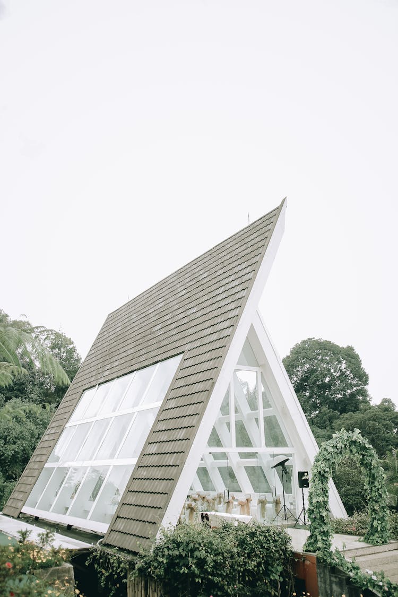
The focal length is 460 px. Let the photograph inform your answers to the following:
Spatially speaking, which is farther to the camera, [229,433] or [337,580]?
[229,433]

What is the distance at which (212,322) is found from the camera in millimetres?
7562

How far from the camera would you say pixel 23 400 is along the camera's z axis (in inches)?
998

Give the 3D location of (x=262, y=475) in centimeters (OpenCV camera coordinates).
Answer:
(116, 324, 836)

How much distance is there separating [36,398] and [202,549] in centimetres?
2274

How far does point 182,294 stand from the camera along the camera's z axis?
9.80 meters

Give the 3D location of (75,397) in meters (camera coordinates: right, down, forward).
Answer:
(-3.07, 2.46, 11.34)

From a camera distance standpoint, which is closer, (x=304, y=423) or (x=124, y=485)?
(x=124, y=485)

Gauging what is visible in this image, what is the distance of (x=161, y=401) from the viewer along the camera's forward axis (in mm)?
7434

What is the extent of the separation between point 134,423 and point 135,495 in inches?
59.7

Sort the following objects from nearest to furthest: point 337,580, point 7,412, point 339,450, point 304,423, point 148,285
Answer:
point 337,580
point 339,450
point 304,423
point 7,412
point 148,285

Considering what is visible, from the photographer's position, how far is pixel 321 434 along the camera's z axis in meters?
21.8

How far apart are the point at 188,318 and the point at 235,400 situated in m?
1.77

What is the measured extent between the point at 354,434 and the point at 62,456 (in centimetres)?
590

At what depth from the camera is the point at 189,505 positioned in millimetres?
7527

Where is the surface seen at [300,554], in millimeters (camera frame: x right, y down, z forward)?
(1365, 3454, 6176)

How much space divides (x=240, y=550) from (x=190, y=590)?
0.78 meters

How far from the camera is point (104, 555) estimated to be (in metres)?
5.95

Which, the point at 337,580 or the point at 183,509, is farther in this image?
the point at 183,509

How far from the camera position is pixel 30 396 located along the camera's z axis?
26047 millimetres

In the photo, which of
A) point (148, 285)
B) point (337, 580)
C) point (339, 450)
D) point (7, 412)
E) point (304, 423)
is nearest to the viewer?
point (337, 580)

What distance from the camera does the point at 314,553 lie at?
6.03 meters

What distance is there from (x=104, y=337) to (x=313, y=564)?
829 cm
